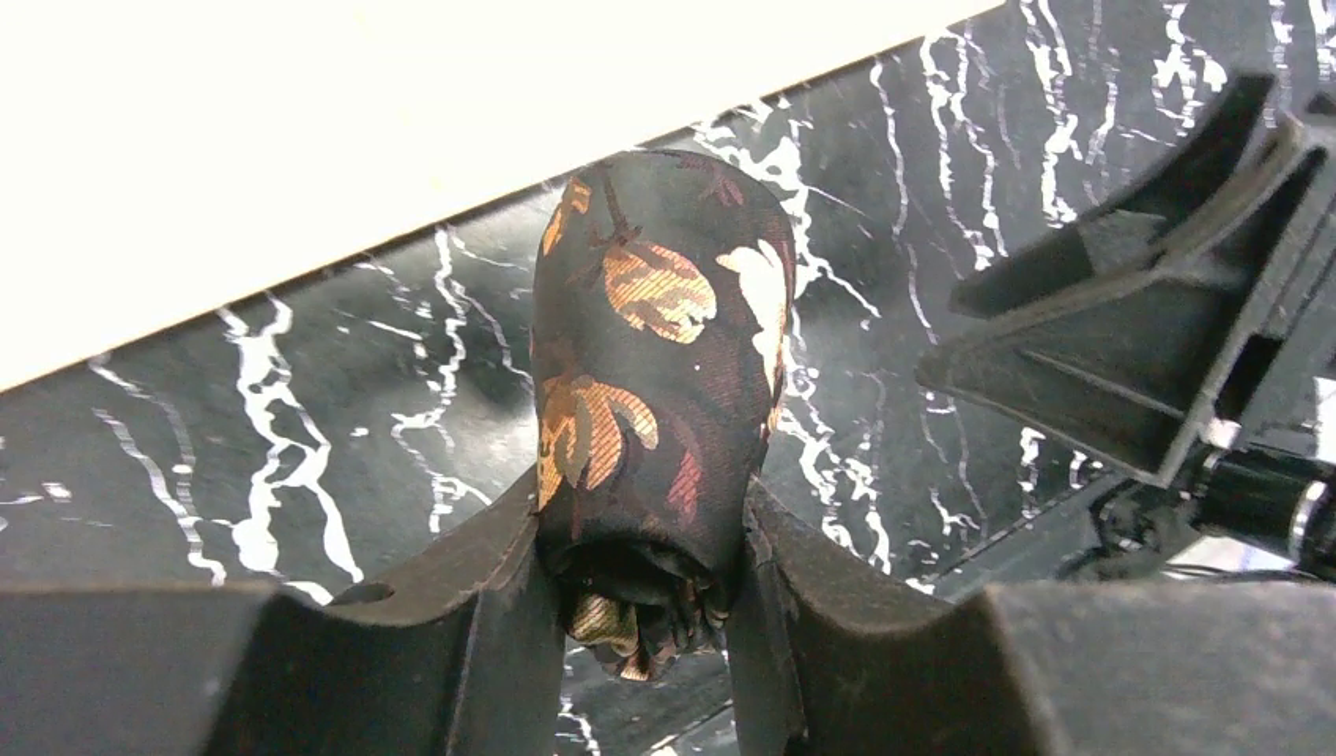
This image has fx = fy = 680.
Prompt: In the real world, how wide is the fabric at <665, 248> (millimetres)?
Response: I'd put it at 43 mm.

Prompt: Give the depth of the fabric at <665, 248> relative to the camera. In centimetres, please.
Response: Somewhere near 11.9 cm.

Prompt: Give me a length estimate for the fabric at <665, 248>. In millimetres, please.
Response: Approximately 101 mm.

